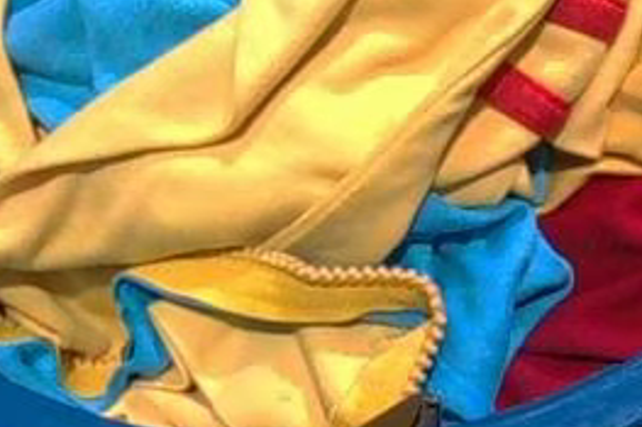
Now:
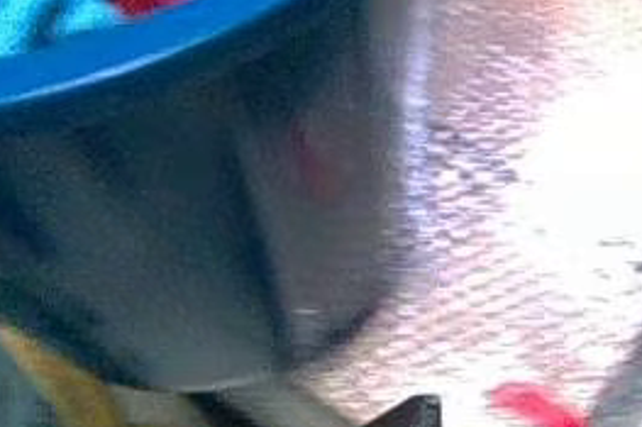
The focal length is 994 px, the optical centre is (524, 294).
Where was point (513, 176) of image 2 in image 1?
out of view
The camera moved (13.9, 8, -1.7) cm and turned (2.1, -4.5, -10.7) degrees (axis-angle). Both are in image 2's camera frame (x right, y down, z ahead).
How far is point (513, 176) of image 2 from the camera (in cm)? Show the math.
In image 1: out of view, so can't triangulate
Estimated depth ≈ 50.8 cm
